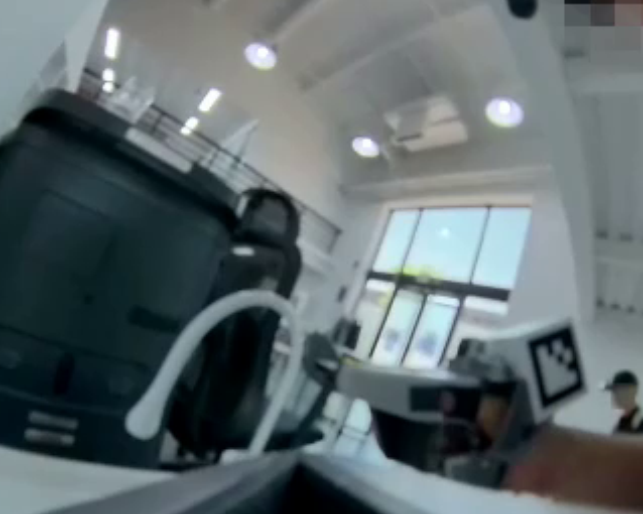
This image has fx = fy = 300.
Of the surface at <186, 464> and the surface at <142, 347>, the one nearer the lens is the surface at <142, 347>.
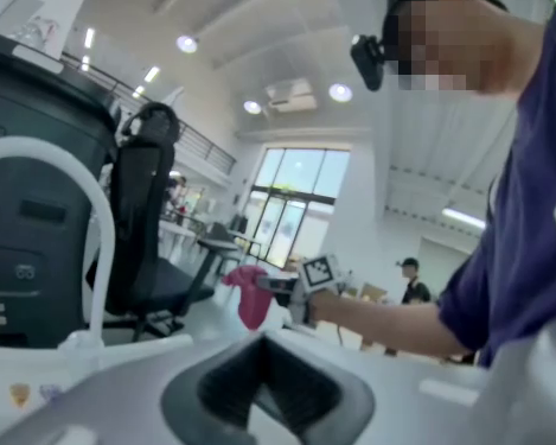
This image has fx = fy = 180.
Of the surface at <347, 236> and the surface at <288, 217>, the one nearer the lens is the surface at <347, 236>.
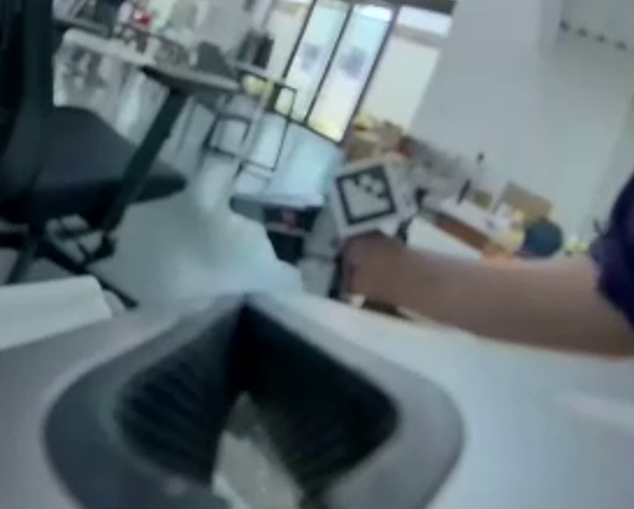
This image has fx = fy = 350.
Of the surface at <493, 314> and the surface at <242, 154>, the one nearer the lens is the surface at <493, 314>.
